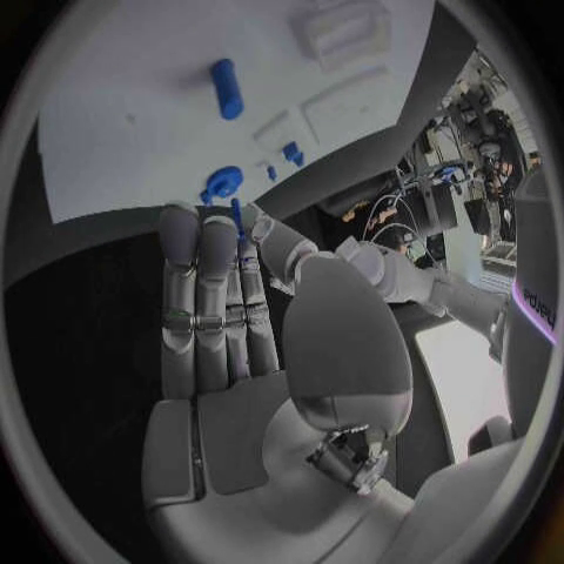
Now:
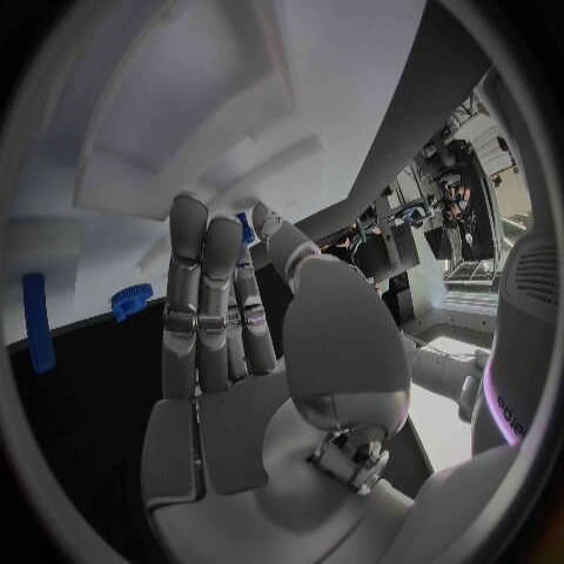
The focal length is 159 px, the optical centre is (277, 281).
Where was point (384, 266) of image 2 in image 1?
[423, 221]
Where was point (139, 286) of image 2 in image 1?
[235, 167]
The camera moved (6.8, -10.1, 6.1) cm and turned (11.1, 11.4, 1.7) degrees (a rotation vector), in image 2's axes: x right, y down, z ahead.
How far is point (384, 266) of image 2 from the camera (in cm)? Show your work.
Same point in image 1: (423, 221)
Lens distortion: too large to triangulate
Depth ≈ 108.9 cm
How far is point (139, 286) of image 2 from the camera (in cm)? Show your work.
Same point in image 1: (235, 167)
Lens distortion: too large to triangulate
Depth ≈ 16.0 cm
